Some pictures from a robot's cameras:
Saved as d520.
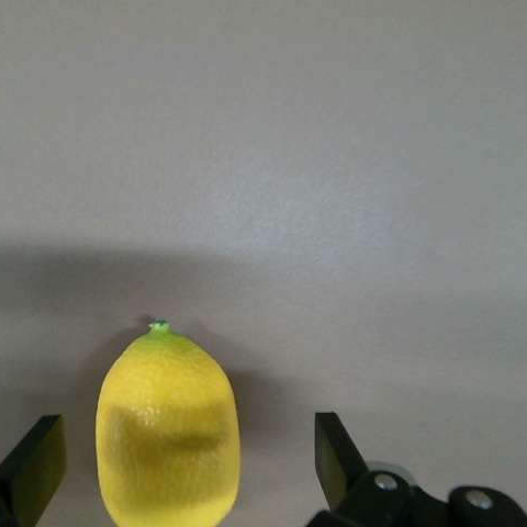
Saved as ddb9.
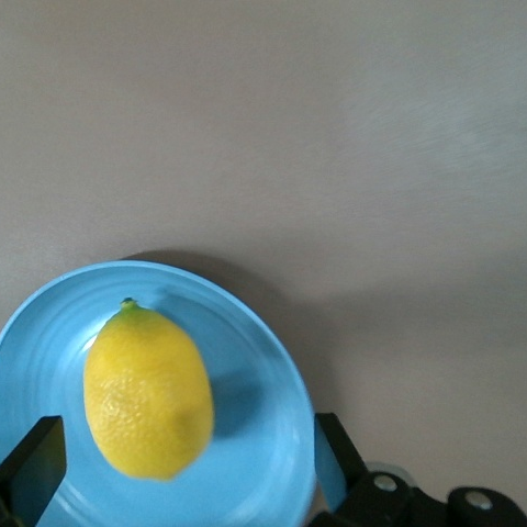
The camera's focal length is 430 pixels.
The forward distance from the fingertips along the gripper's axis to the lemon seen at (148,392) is 2.4 cm.
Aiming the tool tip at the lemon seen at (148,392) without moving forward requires 2.0 cm to the left and 0.1 cm up.
